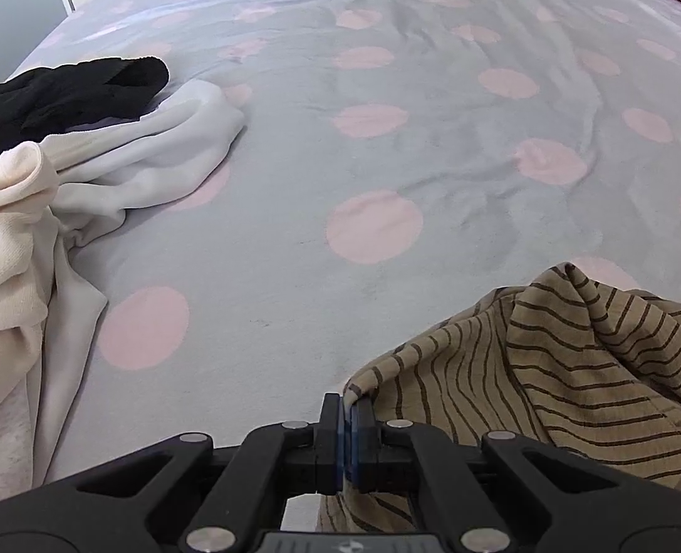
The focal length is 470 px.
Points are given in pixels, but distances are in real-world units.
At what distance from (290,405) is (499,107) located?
0.37 m

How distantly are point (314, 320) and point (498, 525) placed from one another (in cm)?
25.0

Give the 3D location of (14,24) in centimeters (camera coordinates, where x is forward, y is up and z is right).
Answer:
(142.2, 110.3, -142.0)

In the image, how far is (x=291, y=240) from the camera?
13.84 inches

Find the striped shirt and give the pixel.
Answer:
(629, 369)

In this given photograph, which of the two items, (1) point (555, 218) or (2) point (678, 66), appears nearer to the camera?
(1) point (555, 218)

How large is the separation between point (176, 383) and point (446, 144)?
309mm

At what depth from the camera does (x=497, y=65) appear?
0.51 metres

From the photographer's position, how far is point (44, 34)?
1657 mm

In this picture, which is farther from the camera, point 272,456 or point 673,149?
point 673,149

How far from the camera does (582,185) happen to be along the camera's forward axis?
374 mm

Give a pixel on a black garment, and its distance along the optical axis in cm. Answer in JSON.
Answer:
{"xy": [53, 100], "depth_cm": 43.3}

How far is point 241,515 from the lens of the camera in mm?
66

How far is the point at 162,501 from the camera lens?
6.8 cm

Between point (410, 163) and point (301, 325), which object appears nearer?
point (301, 325)

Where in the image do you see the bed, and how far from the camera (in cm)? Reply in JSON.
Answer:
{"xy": [410, 94], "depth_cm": 47.3}

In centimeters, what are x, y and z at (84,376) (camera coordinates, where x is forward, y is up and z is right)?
(28.8, -6.9, -18.1)

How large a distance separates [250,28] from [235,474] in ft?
2.29

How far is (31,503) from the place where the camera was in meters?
0.06

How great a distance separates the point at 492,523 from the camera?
0.06m
